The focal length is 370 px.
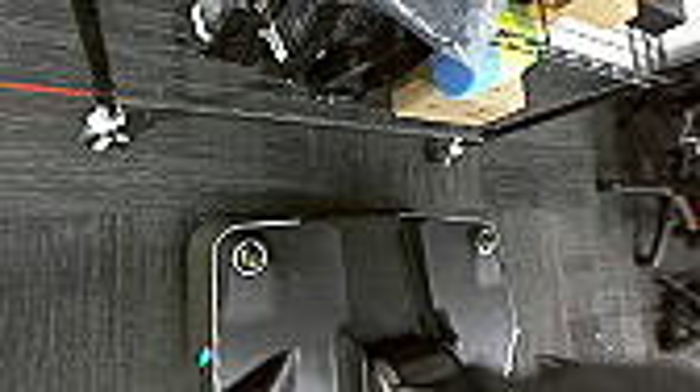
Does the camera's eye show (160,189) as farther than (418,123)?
No

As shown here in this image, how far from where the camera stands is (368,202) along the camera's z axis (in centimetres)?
105.4

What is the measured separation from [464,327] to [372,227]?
0.279 meters

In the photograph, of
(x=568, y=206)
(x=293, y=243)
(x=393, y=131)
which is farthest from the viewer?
(x=568, y=206)

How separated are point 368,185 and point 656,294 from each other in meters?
1.626

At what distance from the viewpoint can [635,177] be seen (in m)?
1.776

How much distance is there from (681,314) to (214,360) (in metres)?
2.087

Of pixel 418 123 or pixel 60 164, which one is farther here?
pixel 418 123

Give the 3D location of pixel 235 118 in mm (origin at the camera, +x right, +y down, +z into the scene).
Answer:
(-252, -201, 858)

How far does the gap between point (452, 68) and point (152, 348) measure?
2.659 ft

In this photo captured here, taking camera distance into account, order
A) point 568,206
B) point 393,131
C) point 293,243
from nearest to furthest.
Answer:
point 293,243 → point 393,131 → point 568,206

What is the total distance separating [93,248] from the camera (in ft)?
2.398

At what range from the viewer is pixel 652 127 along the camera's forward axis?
171.3 cm

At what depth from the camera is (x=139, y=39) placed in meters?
0.809

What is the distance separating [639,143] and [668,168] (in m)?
0.177

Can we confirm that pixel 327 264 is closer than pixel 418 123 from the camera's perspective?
Yes

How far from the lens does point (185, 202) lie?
821 millimetres

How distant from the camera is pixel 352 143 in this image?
3.443 feet

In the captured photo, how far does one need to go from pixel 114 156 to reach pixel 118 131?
0.207 feet

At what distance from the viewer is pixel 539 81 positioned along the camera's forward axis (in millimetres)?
1439

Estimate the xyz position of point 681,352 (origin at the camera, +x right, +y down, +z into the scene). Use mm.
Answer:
(1528, 664, 1688)

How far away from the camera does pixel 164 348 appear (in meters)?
0.773

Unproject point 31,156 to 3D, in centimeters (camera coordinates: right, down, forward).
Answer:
(-59.0, -9.4, 69.8)
